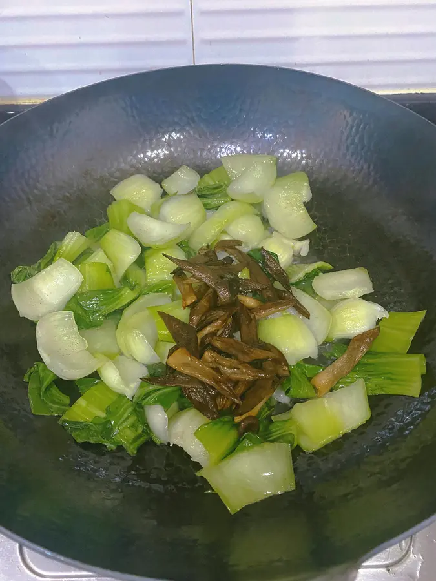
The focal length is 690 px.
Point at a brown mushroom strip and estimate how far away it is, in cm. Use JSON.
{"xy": [212, 277], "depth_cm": 39.4}
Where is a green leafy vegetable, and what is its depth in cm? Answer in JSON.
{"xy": [388, 374], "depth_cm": 38.2}
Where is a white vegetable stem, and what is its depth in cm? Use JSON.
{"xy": [331, 416], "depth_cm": 36.6}
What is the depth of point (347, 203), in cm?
46.1
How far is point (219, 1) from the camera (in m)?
0.451
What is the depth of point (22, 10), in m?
0.455
